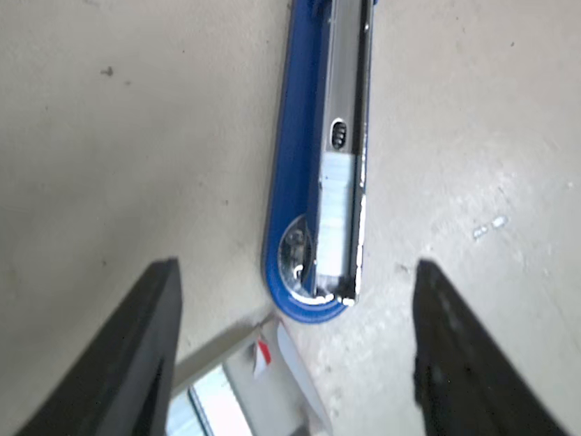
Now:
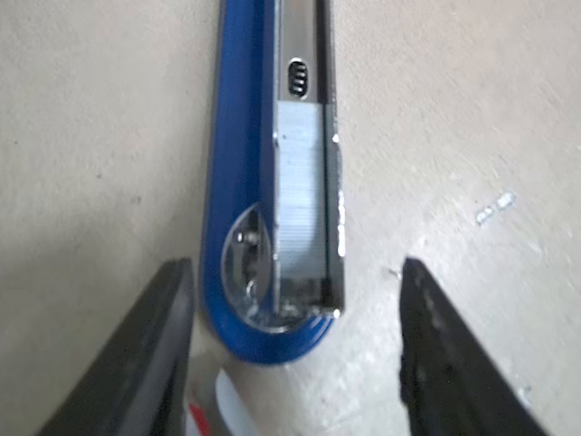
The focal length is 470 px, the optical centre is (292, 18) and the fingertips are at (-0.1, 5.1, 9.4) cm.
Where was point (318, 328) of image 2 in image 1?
[343, 305]
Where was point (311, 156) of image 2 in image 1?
[344, 192]
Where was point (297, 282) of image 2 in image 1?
[328, 277]
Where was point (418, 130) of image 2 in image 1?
[434, 163]
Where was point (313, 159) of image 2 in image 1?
[346, 194]
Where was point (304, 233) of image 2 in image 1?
[335, 245]
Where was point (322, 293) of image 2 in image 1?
[345, 286]
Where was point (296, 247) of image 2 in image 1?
[329, 254]
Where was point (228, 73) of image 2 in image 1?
[288, 114]
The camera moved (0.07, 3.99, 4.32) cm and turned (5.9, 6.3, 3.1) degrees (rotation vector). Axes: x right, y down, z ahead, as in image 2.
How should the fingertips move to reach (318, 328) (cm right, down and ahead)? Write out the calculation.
Match in image 1: (343, 305)
Lens distortion: small, but non-square pixels can throw off triangulation
Estimated depth ≈ 11.8 cm
Right of the camera ≈ 0.7 cm
Down from the camera ≈ 7.3 cm
Offset = (right, down, depth) − fingertips = (0.7, 7.3, 11.8) − (-0.1, 5.1, 9.4) = (0.8, 2.2, 2.4) cm
Would closing now pinch that exact spot? no
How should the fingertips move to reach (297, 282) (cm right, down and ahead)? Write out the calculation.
Match in image 1: (328, 277)
Lens distortion: small, but non-square pixels can throw off triangulation
Estimated depth ≈ 10.2 cm
Right of the camera ≈ 0.1 cm
Down from the camera ≈ 5.4 cm
Offset = (right, down, depth) − fingertips = (0.1, 5.4, 10.2) − (-0.1, 5.1, 9.4) = (0.2, 0.3, 0.8) cm
Would closing now pinch that exact spot? maybe
